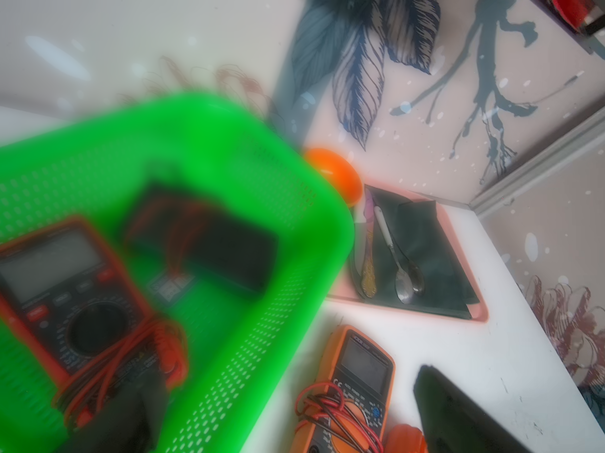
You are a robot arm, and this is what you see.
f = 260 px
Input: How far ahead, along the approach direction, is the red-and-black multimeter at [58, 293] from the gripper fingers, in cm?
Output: 9.9 cm.
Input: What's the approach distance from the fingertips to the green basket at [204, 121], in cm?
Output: 30.3 cm.
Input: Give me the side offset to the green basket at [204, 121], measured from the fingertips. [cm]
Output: 11.3 cm to the left.
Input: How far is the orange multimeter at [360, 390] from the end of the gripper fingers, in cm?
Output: 22.6 cm.
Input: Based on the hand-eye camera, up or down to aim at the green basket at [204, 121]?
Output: Up.
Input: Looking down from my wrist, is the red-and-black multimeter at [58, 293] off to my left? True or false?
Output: True.
